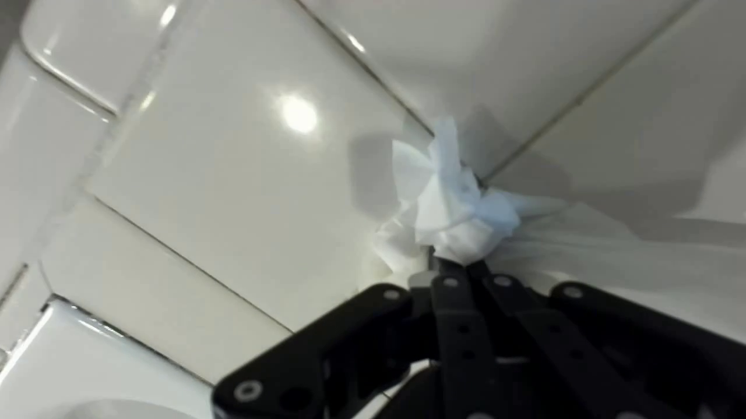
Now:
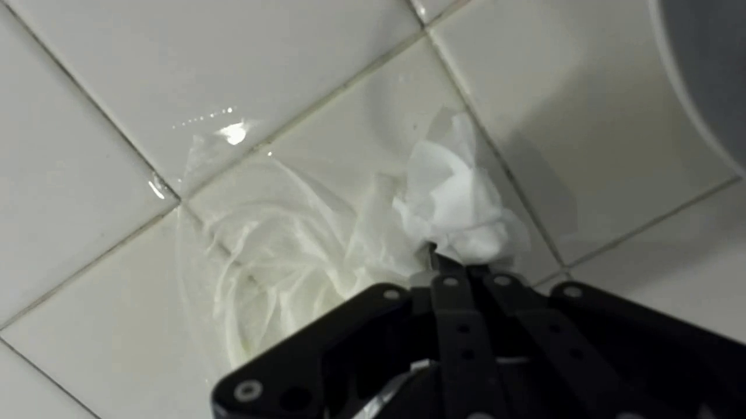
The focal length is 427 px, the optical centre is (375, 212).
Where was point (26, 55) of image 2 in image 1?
[334, 69]
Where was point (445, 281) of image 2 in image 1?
on the gripper
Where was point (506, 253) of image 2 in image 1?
moved
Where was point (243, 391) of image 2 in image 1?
on the gripper
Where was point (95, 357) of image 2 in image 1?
hidden
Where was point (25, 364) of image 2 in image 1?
hidden
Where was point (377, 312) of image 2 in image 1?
on the gripper
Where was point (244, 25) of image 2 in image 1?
out of view
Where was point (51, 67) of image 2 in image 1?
[358, 76]
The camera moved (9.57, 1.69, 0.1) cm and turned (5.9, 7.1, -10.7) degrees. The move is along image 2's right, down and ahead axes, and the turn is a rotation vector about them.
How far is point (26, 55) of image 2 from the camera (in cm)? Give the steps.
In image 1: (334, 69)
Lens distortion: small
Without the rotation = (334, 69) rotated by (-5.9, -7.1, 10.7) degrees = (305, 105)
Parallax in x = 305 - 26 = 279 px
Pixels from centre = 305 - 375 = -70 px
Depth = (focal length * move right - pixels from centre * move ahead) / parallax = (427 * 9.57 - (-70) * 0.1) / 279 = (4086.39 - (-7)) / 279 = 4093.39 / 279 = 14.7 cm
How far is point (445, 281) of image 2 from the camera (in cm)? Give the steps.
In image 1: it moves with the camera, so can't triangulate
Depth ~ 12.8 cm
